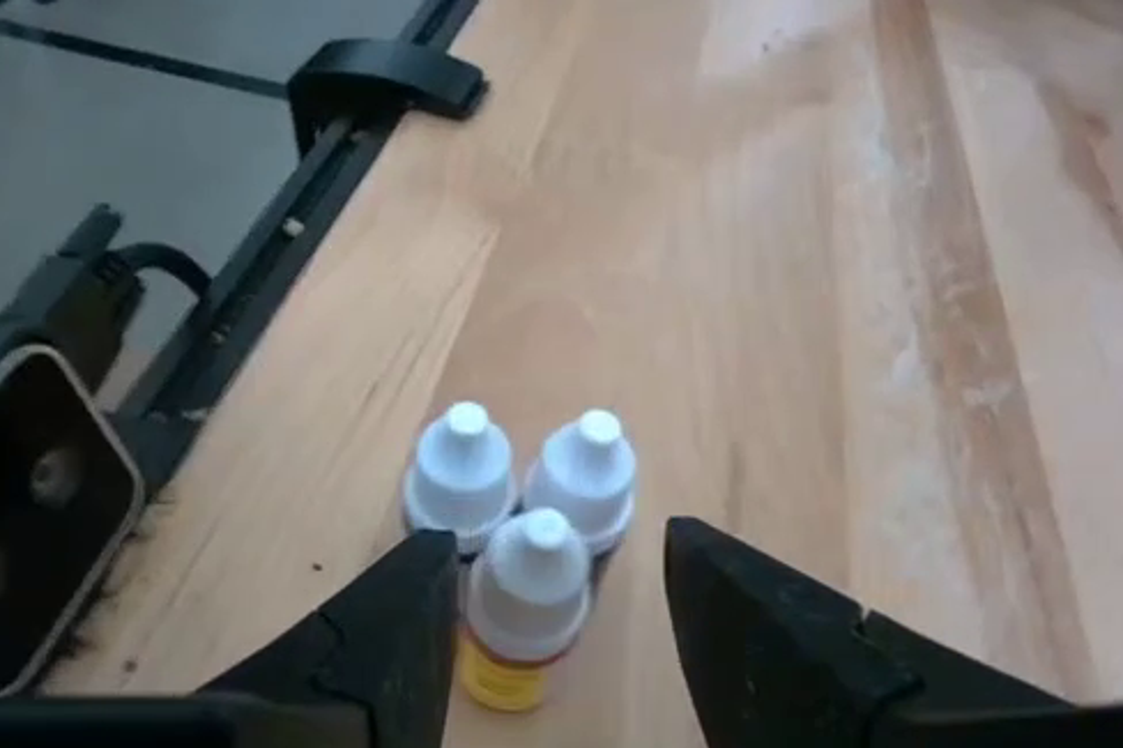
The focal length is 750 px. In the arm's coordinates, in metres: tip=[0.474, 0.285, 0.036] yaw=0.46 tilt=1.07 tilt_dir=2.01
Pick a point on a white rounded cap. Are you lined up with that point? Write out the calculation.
White rounded cap: pixel (525, 608)
Going straight down, the gripper lands at: (564, 544)
Offset right in the image: about -0.006 m
Offset up in the image: about -0.010 m
Image right, in the arm's axes = (cos(yaw), sin(yaw)) = (cos(0.46), sin(0.46)) = (0.896, 0.444)
Image up, in the arm's axes = (-sin(yaw), cos(yaw)) = (-0.444, 0.896)
Move = offset right * image right + offset up * image up = -0.006 * (0.896, 0.444) + (-0.010) * (-0.444, 0.896) = (-0.001, -0.012) m
Goal = tip + move = (0.474, 0.285) + (-0.001, -0.012) = (0.473, 0.273) m
Distance to move = sqrt((-0.001)^2 + (-0.012)^2) = 0.012 m
Lined up (within 0.02 m)? 0.012 < 0.02, so yes
